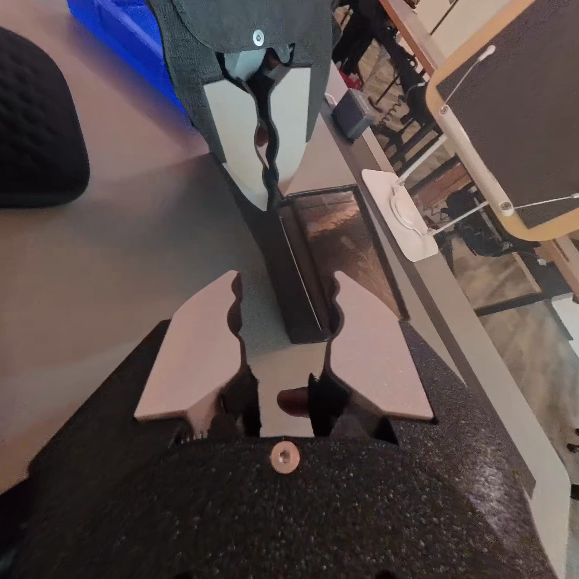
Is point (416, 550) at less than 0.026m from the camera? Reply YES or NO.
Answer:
NO
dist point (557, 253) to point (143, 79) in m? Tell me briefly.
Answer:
1.702m
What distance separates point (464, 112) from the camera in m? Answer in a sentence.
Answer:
I'd estimate 0.396m.
